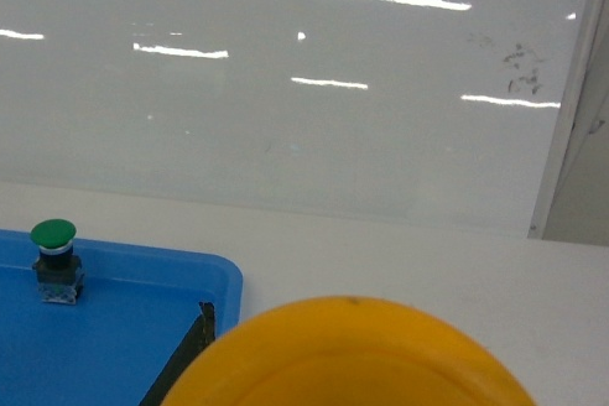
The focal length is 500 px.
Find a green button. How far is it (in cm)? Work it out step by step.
Pixel: (53, 233)
Opposite edges: (31, 233), (74, 233)
Span in the image = 74 - 31 = 43 px
True span ≈ 3.7 cm
Distance from the camera = focal length · true span / span in the image = 500 · 3.7 / 43 = 43.0 cm
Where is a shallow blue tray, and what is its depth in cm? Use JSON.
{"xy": [26, 384], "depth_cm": 39.2}
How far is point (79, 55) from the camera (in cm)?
62.0
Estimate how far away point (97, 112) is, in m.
0.638
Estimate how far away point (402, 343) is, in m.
0.075
